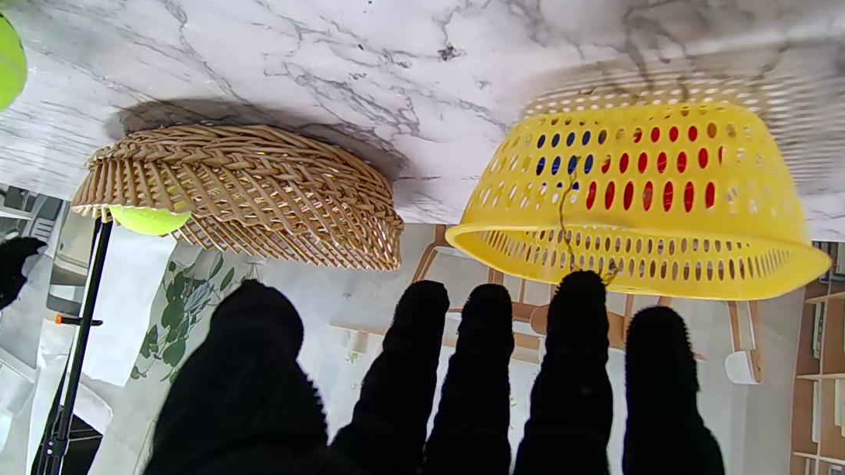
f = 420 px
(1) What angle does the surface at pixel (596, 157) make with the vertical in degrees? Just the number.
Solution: 18
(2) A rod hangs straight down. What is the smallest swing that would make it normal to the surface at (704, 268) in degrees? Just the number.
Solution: 78
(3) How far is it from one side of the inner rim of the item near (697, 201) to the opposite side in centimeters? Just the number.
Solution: 16.5
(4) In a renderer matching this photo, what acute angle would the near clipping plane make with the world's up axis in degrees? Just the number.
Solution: 11
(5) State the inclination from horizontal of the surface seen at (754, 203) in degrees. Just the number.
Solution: 70
